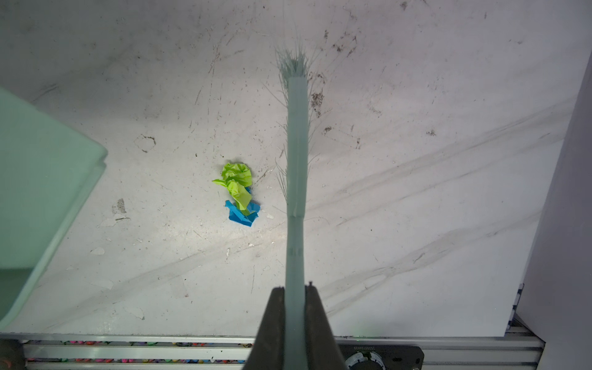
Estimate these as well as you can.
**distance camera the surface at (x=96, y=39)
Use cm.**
approx. 23.0 centimetres

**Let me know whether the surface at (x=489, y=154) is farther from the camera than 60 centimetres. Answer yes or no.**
no

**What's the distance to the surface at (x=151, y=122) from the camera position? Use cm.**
approx. 25.0 centimetres

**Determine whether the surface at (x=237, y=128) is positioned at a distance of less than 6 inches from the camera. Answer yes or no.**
no

